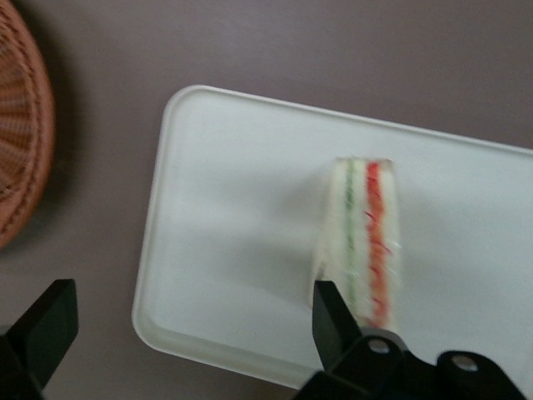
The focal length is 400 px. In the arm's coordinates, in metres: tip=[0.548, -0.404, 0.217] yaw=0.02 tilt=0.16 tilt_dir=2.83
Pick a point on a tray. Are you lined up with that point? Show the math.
Tray: at (246, 205)
Going straight down, the gripper lands at: (249, 188)
Offset right in the picture ~ -0.002 m
Offset up in the picture ~ -0.016 m
Picture right, in the arm's axes = (cos(yaw), sin(yaw)) = (cos(0.02), sin(0.02)) = (1.000, 0.020)
Picture up, in the arm's axes = (-sin(yaw), cos(yaw)) = (-0.020, 1.000)
Move = offset right * picture right + offset up * picture up = -0.002 * (1.000, 0.020) + (-0.016) * (-0.020, 1.000) = (-0.002, -0.016) m
Goal = tip + move = (0.548, -0.404) + (-0.002, -0.016) = (0.546, -0.420) m
Distance to move = sqrt((-0.002)**2 + (-0.016)**2) = 0.016 m
Lined up (within 0.02 m)? 0.016 < 0.02, so yes
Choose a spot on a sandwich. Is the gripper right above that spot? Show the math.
Sandwich: at (365, 236)
Going straight down, the gripper lands at: (249, 188)
Offset right in the picture ~ 0.094 m
Offset up in the picture ~ -0.023 m
Picture right, in the arm's axes = (cos(yaw), sin(yaw)) = (cos(0.02), sin(0.02)) = (1.000, 0.020)
Picture up, in the arm's axes = (-sin(yaw), cos(yaw)) = (-0.020, 1.000)
Move = offset right * picture right + offset up * picture up = 0.094 * (1.000, 0.020) + (-0.023) * (-0.020, 1.000) = (0.094, -0.021) m
Goal = tip + move = (0.548, -0.404) + (0.094, -0.021) = (0.642, -0.425) m
Distance to move = sqrt(0.094**2 + (-0.021)**2) = 0.096 m
Lined up (within 0.02 m)? 0.096 >= 0.02, so no
